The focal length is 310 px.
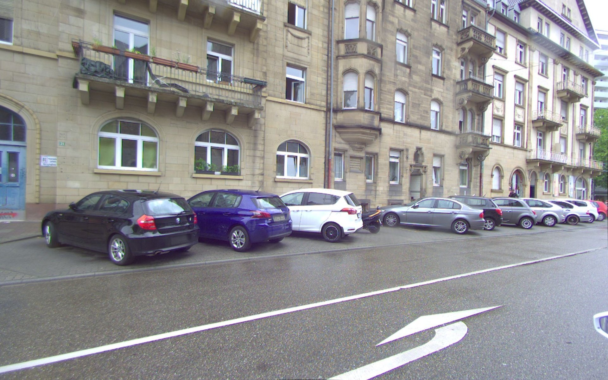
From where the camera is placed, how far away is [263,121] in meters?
14.8

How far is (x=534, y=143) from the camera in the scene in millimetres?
30036

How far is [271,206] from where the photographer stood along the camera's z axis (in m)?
8.16

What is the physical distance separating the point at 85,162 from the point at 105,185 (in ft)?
3.10

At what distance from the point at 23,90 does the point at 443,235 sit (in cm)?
1523

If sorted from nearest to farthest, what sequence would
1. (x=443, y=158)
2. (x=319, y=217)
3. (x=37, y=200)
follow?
(x=319, y=217)
(x=37, y=200)
(x=443, y=158)

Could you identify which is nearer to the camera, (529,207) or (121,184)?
(121,184)

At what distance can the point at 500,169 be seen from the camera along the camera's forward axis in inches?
1038

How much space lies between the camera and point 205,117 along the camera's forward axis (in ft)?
42.2

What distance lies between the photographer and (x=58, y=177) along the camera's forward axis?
34.3 ft

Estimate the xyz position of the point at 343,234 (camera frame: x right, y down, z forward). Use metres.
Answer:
(1.19, 1.30, 10.09)

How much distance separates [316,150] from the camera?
1642 centimetres

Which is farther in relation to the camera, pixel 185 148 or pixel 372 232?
pixel 185 148

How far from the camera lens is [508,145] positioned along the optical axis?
27.0 meters

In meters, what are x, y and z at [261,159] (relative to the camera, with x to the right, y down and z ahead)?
(-2.07, -1.46, 14.28)

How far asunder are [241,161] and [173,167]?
2.82 metres

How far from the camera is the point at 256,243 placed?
8560mm

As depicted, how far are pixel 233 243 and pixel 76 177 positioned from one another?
6.99 meters

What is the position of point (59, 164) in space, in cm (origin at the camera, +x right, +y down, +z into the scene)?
(-828, -89, 1045)

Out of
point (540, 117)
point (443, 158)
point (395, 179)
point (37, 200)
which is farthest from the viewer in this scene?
point (540, 117)

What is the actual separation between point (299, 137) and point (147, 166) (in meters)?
7.19

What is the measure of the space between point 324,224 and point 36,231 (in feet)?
26.2

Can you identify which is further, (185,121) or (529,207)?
(529,207)
